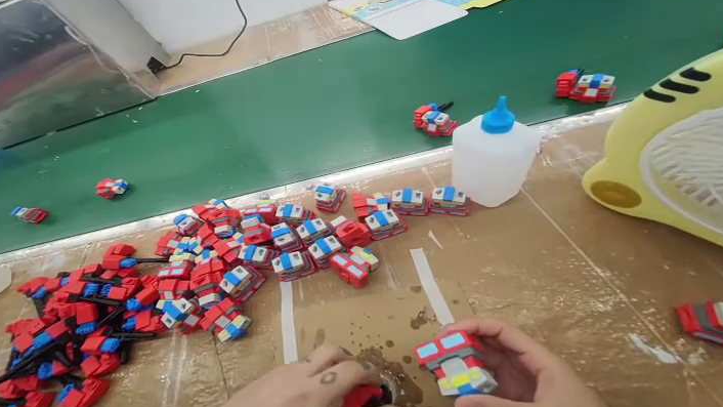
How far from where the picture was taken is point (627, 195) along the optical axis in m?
0.387

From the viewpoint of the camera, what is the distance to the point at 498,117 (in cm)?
29.9

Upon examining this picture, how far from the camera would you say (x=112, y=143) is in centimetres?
76.3

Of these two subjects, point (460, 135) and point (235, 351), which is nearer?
point (460, 135)

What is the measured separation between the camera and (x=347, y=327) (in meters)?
0.398

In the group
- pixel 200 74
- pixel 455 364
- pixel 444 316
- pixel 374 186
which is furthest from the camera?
pixel 200 74

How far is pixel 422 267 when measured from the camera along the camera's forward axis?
1.386 ft

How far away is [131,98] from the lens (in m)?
0.833

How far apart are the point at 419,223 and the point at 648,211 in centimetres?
22.8

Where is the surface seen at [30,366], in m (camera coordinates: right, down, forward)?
(-0.424, 0.275, 0.405)

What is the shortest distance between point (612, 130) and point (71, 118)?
1.317 metres

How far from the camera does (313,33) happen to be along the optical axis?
2.814 feet

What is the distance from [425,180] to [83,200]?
29.44 inches

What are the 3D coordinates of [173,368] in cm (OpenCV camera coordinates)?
(-22.9, 25.8, 40.9)

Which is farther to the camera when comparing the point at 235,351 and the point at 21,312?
the point at 21,312

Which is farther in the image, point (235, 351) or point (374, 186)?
point (374, 186)

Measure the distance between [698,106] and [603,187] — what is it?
151mm

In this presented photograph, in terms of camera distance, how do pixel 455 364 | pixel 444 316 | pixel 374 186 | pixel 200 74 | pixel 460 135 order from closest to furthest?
pixel 455 364 < pixel 460 135 < pixel 444 316 < pixel 374 186 < pixel 200 74

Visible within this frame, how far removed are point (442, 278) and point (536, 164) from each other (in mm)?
237

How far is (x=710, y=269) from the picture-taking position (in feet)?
1.272

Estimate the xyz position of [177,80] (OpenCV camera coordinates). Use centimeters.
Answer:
(-61.7, -54.2, 92.1)

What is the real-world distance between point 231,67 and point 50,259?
771mm

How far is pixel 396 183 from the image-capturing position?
1.613 ft
